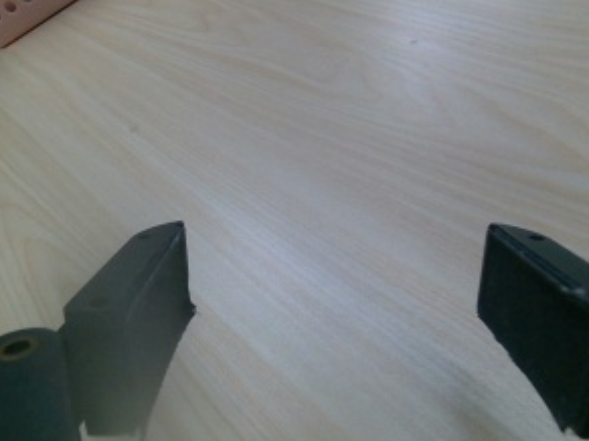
| point x=29, y=65 vs point x=306, y=3 depth delta | 4.9 centimeters. |
| the pink basket seen at x=19, y=5 z distance from camera | 35.5 centimeters. |
| depth gap point x=241, y=114 vs point x=407, y=223 | 6.4 centimeters. |
| point x=326, y=433 depth | 13.4 centimeters. |
| point x=83, y=191 depth from viewpoint | 23.1 centimeters. |
